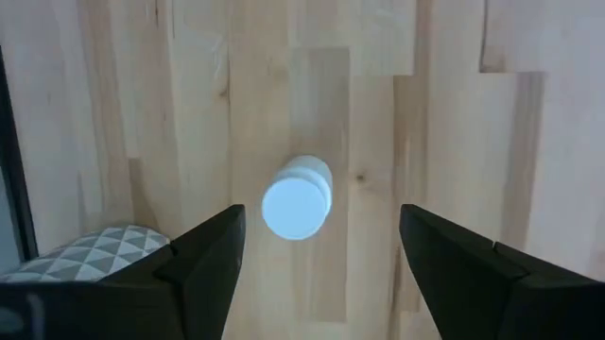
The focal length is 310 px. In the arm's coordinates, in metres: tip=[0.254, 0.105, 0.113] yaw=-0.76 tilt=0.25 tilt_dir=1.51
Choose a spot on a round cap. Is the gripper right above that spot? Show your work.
Round cap: pixel (295, 204)
Spot straight below the gripper: (341, 167)
Error right in the image: about -0.022 m
Error up in the image: about -0.009 m
Image right, in the arm's axes = (cos(yaw), sin(yaw)) = (cos(-0.76), sin(-0.76)) = (0.725, -0.689)
Image up, in the arm's axes = (-sin(yaw), cos(yaw)) = (0.689, 0.725)
Move = error right * image right + error up * image up = -0.022 * (0.725, -0.689) + (-0.009) * (0.689, 0.725) = (-0.022, 0.009) m
Goal = tip + move = (0.254, 0.105) + (-0.022, 0.009) = (0.232, 0.114) m
Distance to move = sqrt((-0.022)^2 + 0.009^2) = 0.024 m
Lined up (within 0.02 m)? 0.024 >= 0.02, so no
